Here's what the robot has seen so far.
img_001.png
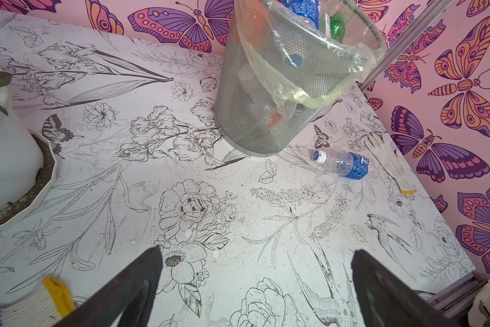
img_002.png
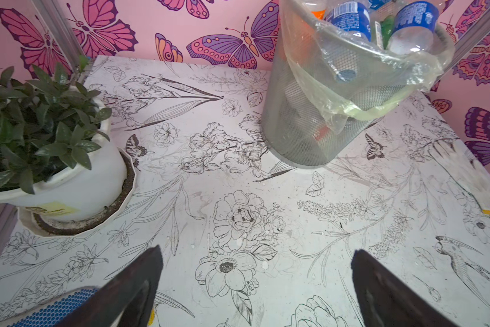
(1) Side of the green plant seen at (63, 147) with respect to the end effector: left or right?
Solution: Left.
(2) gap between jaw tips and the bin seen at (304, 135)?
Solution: Around 12.1 in.
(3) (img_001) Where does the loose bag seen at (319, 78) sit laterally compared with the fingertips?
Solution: Right: 3.3 in.
